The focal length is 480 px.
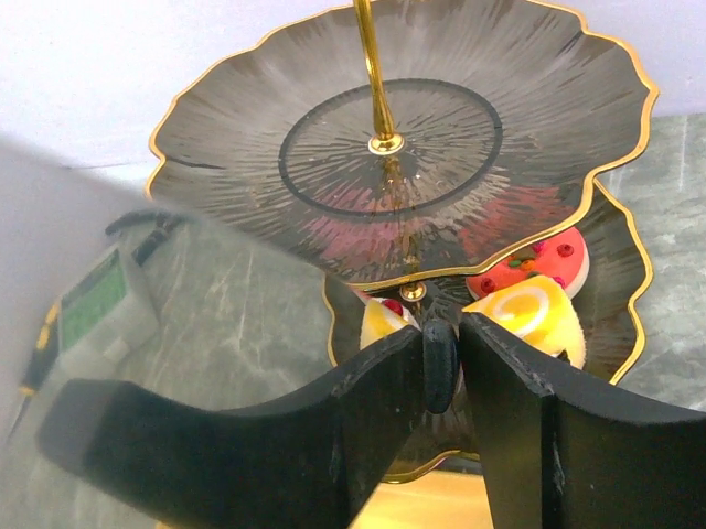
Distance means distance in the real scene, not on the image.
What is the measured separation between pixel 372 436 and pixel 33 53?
0.50 metres

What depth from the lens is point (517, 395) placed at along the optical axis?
3.17 inches

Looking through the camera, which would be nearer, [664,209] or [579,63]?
[579,63]

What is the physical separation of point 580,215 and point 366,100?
0.14m

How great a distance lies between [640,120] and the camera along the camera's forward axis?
159 mm

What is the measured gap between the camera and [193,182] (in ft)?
0.65

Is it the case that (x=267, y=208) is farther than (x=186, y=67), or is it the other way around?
(x=186, y=67)

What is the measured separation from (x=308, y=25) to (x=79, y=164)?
37.0cm

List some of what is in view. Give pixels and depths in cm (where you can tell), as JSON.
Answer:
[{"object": "pink donut", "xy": [542, 259], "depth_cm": 25.1}, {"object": "small dark disc", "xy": [439, 364]}]

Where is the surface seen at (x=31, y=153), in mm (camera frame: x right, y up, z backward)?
(-343, 118, -516)

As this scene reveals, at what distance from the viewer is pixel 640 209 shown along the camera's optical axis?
1.023 feet

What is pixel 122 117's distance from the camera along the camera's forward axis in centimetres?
46.4

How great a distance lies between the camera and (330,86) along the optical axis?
0.25 m

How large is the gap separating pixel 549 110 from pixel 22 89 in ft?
1.60

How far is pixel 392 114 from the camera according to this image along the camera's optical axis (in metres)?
0.23

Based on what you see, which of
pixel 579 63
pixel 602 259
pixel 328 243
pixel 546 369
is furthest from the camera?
pixel 602 259

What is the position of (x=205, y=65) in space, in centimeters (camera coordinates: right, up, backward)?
(-12.6, 17.0, -41.0)

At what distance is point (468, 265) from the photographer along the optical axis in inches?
5.54
